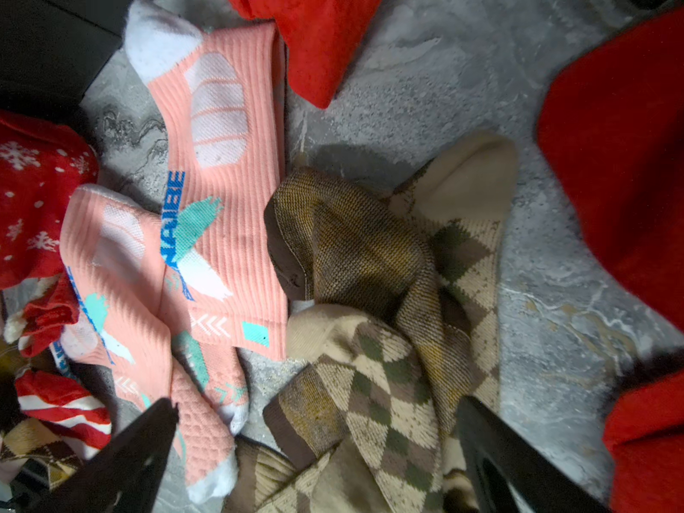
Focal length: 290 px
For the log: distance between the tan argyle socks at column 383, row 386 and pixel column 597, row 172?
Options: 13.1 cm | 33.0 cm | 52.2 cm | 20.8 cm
13.1 cm
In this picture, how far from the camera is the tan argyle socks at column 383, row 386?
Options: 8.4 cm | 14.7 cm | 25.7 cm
14.7 cm
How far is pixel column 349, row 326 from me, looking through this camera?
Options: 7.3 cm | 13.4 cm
13.4 cm
